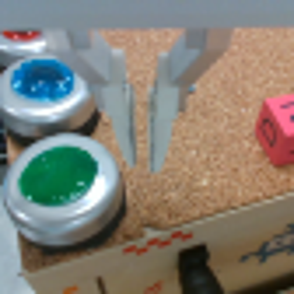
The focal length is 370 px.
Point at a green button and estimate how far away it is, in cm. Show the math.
Pixel: (61, 176)
Edges: (22, 176), (92, 176)
Apparent span = 92 - 22 = 70 px
True span: about 3.9 cm
Depth = focal length * true span / apparent span = 370 * 3.9 / 70 = 20.6 cm
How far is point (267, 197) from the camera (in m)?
0.245
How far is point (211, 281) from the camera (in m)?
0.271
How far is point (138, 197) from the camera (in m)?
0.243
